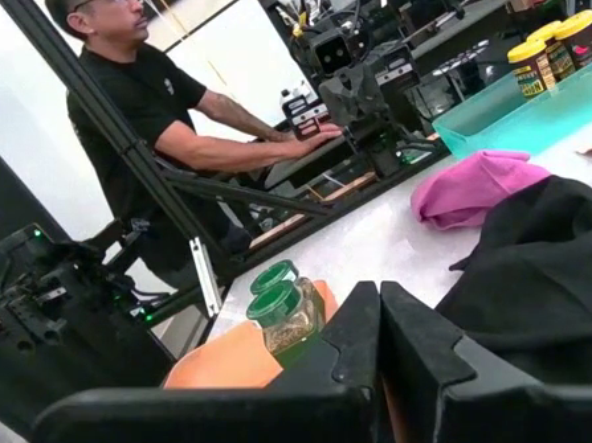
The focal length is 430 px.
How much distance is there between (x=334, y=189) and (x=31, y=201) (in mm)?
1851

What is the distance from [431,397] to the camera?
6.3 cm

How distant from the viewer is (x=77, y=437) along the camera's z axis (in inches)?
1.46

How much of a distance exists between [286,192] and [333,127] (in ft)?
1.80

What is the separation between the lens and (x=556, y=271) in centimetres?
25.0

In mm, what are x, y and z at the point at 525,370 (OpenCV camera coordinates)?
(132, 86, 234)

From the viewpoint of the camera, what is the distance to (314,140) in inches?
24.68

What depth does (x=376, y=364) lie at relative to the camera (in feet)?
0.22

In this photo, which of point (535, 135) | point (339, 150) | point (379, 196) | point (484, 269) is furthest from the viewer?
point (339, 150)

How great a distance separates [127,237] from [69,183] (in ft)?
6.30

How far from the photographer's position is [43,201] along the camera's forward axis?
2303 mm

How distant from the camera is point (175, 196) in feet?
2.56

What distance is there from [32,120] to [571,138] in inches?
103.91

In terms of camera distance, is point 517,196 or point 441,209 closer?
point 517,196

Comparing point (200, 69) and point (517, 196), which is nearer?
point (517, 196)

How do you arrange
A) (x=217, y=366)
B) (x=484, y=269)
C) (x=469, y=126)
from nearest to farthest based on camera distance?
(x=484, y=269) < (x=217, y=366) < (x=469, y=126)

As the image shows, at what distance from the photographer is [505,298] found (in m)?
0.27

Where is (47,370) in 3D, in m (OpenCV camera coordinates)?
(-1.112, 0.673, 2.036)

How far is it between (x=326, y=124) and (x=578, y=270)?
42.2 centimetres

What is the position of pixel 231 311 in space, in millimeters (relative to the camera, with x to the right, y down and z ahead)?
(-102, 144, 703)

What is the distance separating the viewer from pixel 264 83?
3102mm

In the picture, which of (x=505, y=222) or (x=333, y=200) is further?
(x=333, y=200)

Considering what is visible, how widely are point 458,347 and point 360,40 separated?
0.58 m
